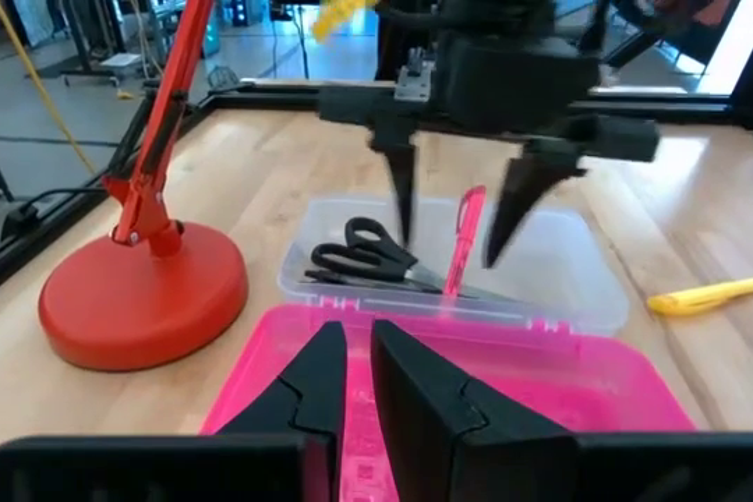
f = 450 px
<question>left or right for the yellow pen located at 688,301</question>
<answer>right</answer>
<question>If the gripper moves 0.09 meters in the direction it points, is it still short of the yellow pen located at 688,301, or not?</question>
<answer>Yes</answer>
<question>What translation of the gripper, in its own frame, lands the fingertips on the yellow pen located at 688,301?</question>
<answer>Right: 0.245 meters / down: 0.077 meters / forward: 0.179 meters</answer>
